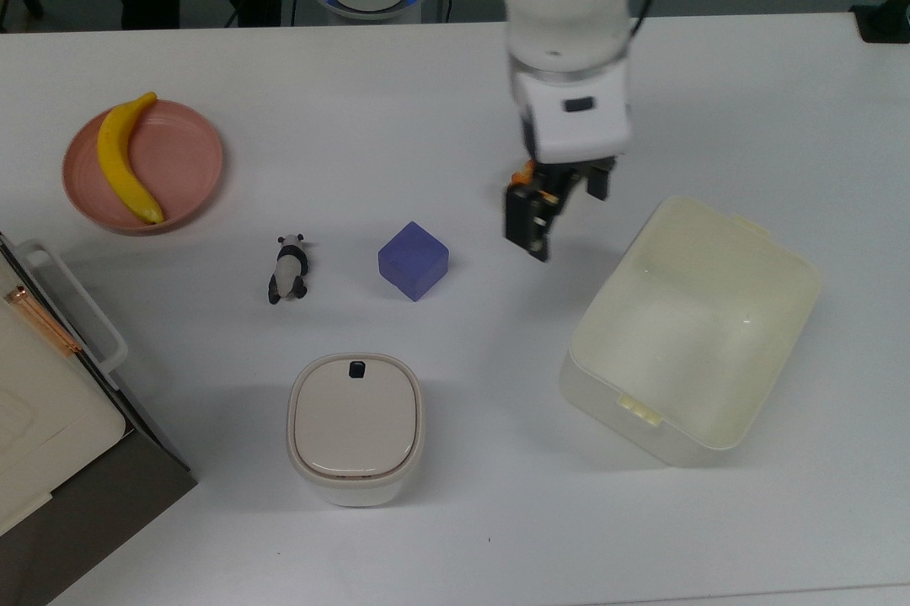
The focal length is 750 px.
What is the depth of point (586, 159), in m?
0.596
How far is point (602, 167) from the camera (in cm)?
66.6
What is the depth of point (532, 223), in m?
0.634
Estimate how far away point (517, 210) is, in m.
0.624
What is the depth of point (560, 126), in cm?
51.4
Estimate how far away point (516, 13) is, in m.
0.505
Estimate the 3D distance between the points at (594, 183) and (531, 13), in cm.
25.5
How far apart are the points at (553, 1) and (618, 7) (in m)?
0.049
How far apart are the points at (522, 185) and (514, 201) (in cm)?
1.5
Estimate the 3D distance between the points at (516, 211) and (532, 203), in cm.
1.8
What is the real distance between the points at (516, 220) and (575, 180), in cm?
6.1
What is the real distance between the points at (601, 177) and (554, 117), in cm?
20.0
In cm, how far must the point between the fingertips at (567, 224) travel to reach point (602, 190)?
4.6
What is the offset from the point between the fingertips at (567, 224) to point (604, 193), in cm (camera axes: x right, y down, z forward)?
3.5, -3.0, 0.0
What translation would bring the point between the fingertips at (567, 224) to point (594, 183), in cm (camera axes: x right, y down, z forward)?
2.5, -3.9, -0.1
